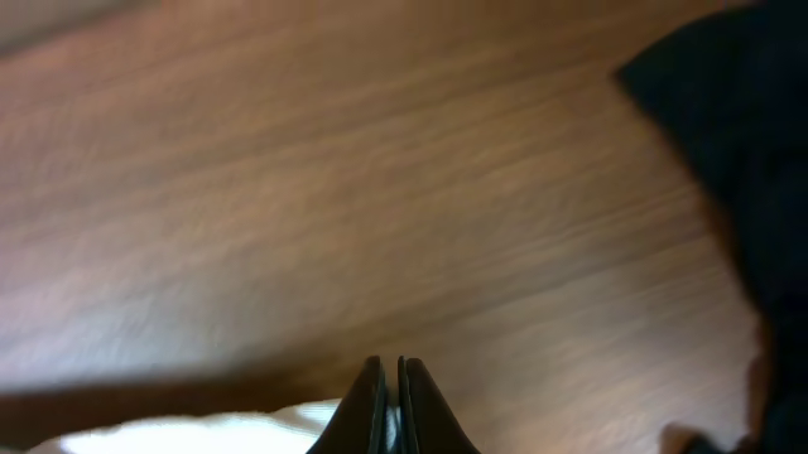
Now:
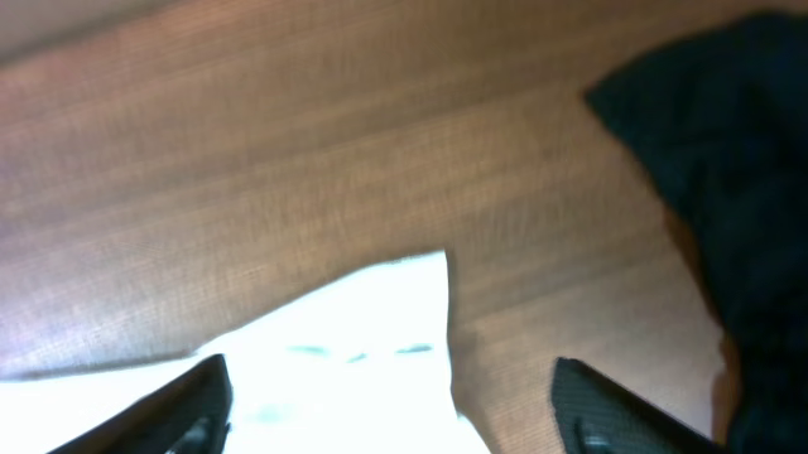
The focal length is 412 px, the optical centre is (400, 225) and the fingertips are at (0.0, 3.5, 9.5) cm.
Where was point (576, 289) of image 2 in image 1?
[609, 272]
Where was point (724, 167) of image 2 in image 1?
[764, 147]
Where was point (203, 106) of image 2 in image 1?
[225, 88]
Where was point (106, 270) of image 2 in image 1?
[131, 253]
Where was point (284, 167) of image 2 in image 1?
[309, 149]
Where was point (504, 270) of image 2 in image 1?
[533, 254]
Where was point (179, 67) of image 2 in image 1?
[202, 48]
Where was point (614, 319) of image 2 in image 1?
[645, 304]
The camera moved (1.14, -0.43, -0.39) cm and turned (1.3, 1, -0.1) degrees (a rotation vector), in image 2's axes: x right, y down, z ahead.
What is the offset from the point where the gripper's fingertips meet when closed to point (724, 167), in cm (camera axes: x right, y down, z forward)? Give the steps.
Same point in image 1: (764, 147)
Lens distortion: small
Corrected for the turn = (764, 147) rotated by (-1.3, -1, 0.1) degrees = (750, 158)
Shift in x = 750 - 724 = 26 px
Pixels from centre = 750 - 400 = 350 px
Depth = (focal length · move right - pixels from centre · move ahead) / shift = (412 · 1.14 - 350 · (-0.39)) / 26 = (469.68 - (-136.5)) / 26 = 606.18 / 26 = 23.3 cm
Right of the camera ≈ 18.6 cm
Down from the camera ≈ -3.4 cm
From the fingertips = (right, down, depth) - fingertips = (18.6, -3.4, 23.3) - (0.0, 3.5, 9.5) = (18.6, -6.9, 13.8) cm
Between the fingers? no
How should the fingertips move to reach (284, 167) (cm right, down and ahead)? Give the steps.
Same point in image 1: (309, 149)
Lens distortion: small
Corrected for the turn = (309, 149) rotated by (-1.3, -1, 0.1) degrees = (302, 158)
Shift in x = 302 - 284 = 18 px
Pixels from centre = 302 - 400 = -98 px
Depth = (focal length · move right - pixels from centre · move ahead) / shift = (412 · 1.14 - (-98) · (-0.39)) / 18 = (469.68 - 38.22) / 18 = 431.46 / 18 = 24.0 cm
Right of the camera = (x - centre x) · depth / focal length = (284 - 400) · 24.0 / 412 = -6.8 cm
Down from the camera = (y - centre y) · depth / focal length = (167 - 225) · 24.0 / 412 = -3.4 cm
From the fingertips = (right, down, depth) - fingertips = (-6.8, -3.4, 24.0) - (0.0, 3.5, 9.5) = (-6.8, -6.9, 14.5) cm
Between the fingers? no
